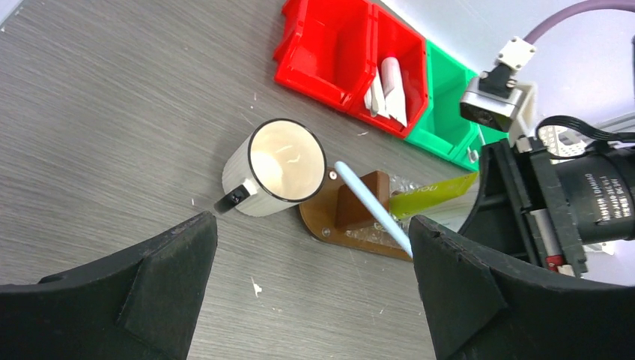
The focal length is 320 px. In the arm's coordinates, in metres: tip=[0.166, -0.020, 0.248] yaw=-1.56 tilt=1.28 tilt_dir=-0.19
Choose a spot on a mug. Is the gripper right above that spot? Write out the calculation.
Mug: pixel (274, 172)
Where the gripper would land: (190, 266)
Offset right in the image: about 0.067 m
Offset up in the image: about 0.103 m
Image right, in the arm's axes = (cos(yaw), sin(yaw)) = (cos(-1.56), sin(-1.56)) = (0.011, -1.000)
Image up, in the arm's axes = (-sin(yaw), cos(yaw)) = (1.000, 0.011)
Move = offset right * image right + offset up * image up = 0.067 * (0.011, -1.000) + 0.103 * (1.000, 0.011) = (0.104, -0.066) m
New position = tip + move = (0.166, -0.020) + (0.104, -0.066) = (0.270, -0.086) m
Distance to move = sqrt(0.104^2 + (-0.066)^2) = 0.123 m
Lined up (within 0.02 m)? 0.123 >= 0.02, so no
